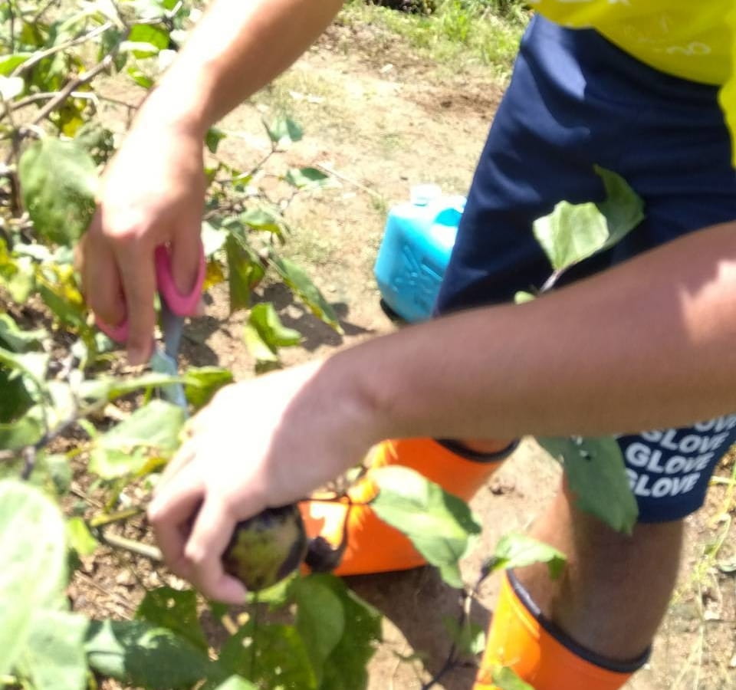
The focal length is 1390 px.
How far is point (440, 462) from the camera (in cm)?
159.0
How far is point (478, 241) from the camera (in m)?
1.488
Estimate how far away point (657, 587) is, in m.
1.406
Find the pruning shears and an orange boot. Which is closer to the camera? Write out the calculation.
Pruning shears: at (168, 321), depth ≈ 113.2 cm
Orange boot: at (378, 533), depth ≈ 159.2 cm
Depths: 113.2 < 159.2
Answer: pruning shears
